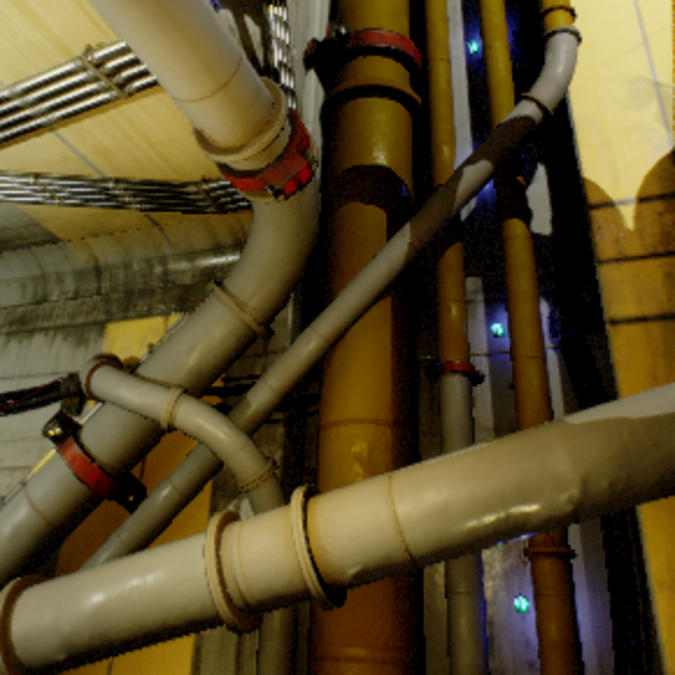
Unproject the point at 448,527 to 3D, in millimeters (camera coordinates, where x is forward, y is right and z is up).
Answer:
(4089, 552, -919)

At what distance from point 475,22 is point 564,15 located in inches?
61.0

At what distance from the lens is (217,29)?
3840mm

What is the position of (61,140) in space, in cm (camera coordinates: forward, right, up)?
(542, -212, 152)

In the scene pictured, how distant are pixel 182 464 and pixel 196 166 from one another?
225 cm

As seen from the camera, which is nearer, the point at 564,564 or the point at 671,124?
the point at 564,564

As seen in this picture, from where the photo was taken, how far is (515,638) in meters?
5.34

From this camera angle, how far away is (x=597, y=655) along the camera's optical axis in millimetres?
5158

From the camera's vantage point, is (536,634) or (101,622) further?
(536,634)

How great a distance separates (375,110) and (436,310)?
192cm

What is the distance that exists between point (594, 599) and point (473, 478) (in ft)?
5.80

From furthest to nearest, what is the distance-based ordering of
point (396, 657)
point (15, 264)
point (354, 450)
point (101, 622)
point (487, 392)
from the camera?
point (15, 264) > point (487, 392) > point (354, 450) > point (396, 657) > point (101, 622)

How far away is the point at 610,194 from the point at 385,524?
313 cm

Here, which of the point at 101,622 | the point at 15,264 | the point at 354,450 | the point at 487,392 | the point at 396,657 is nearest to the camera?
the point at 101,622

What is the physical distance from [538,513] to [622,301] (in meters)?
2.03

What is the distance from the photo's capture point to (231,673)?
5.44 metres

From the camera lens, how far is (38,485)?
5.62 metres

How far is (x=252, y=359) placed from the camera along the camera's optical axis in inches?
246

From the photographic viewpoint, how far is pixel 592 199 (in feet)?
18.7

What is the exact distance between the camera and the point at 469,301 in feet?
20.5

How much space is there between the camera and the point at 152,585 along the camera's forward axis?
4.50 meters

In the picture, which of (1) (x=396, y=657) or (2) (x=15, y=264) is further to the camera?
(2) (x=15, y=264)

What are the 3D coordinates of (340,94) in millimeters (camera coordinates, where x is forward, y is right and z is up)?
(6534, 27, 2246)
